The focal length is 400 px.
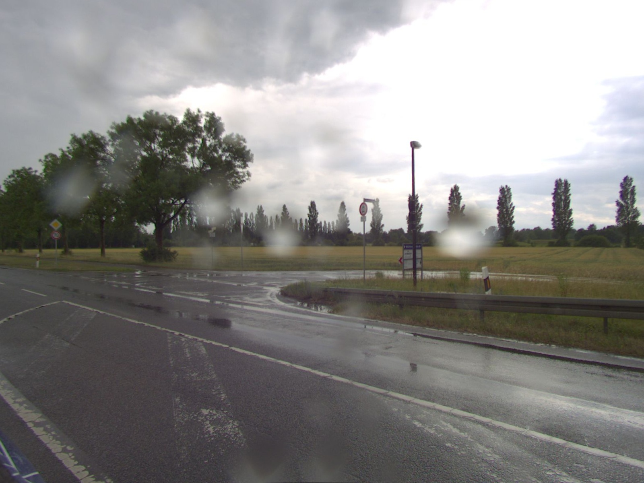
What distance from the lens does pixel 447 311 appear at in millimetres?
9173

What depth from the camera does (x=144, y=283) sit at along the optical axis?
57.2 ft

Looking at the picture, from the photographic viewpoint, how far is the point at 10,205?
46.8 m

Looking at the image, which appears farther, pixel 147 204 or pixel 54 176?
pixel 54 176

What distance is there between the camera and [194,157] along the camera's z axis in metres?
36.6

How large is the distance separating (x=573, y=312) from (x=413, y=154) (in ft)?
24.0

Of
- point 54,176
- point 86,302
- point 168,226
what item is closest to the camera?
point 86,302

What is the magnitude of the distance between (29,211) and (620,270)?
60.8 metres

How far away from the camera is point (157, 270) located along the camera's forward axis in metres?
28.5

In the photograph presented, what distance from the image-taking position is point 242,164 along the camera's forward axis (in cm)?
3630

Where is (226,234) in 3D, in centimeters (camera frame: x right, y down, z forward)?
(-666, -47, 2776)

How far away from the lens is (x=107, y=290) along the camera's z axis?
14.0m

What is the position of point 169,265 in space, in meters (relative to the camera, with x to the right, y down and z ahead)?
(-11.90, 1.80, 31.22)

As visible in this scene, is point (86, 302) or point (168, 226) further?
point (168, 226)

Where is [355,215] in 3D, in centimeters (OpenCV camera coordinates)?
(149, -110, 1780)

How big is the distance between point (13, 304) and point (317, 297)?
7977 mm

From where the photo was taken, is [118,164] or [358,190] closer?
[358,190]

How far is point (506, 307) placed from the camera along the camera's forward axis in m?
7.64

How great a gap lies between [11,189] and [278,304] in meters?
51.4

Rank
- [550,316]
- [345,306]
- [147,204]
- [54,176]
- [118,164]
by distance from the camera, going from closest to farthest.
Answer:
1. [550,316]
2. [345,306]
3. [147,204]
4. [118,164]
5. [54,176]

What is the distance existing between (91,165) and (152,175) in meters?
7.11

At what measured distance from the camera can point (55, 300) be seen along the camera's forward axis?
11284 millimetres

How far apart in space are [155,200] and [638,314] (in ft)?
94.2
